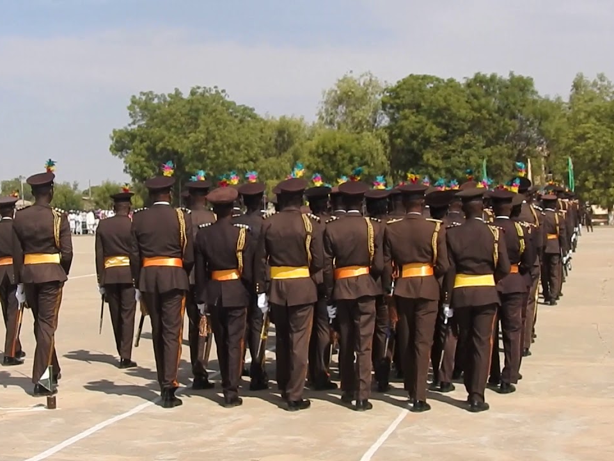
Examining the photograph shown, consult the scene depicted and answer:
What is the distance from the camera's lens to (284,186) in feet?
31.0

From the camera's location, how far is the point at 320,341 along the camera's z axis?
10309 millimetres

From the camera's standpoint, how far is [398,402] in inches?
381

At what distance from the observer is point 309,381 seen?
10541mm

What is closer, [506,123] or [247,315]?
[247,315]

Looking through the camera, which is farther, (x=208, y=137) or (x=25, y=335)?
(x=208, y=137)

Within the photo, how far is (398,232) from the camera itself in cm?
940

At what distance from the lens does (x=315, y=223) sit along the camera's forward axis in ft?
31.0

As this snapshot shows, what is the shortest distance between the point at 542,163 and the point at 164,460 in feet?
233

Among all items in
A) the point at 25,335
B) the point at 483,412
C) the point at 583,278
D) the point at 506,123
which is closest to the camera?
the point at 483,412

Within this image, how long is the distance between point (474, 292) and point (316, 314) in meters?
1.77

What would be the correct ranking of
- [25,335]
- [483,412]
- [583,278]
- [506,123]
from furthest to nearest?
1. [506,123]
2. [583,278]
3. [25,335]
4. [483,412]

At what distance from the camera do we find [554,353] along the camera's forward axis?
12.5 m

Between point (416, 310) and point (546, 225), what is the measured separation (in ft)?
24.6

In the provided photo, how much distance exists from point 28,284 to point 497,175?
2480 inches

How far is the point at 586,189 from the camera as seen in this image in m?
62.5

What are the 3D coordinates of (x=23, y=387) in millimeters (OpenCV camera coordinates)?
(-3044, 1682, 10707)

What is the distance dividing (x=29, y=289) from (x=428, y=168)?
60.8 m

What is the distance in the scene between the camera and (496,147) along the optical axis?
70.7 meters

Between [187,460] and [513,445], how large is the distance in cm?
255

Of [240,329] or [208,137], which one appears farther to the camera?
[208,137]

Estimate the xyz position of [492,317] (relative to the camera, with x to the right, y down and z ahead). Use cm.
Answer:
(174, 81, 942)

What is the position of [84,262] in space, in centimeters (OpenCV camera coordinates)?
(-752, 109, 3372)
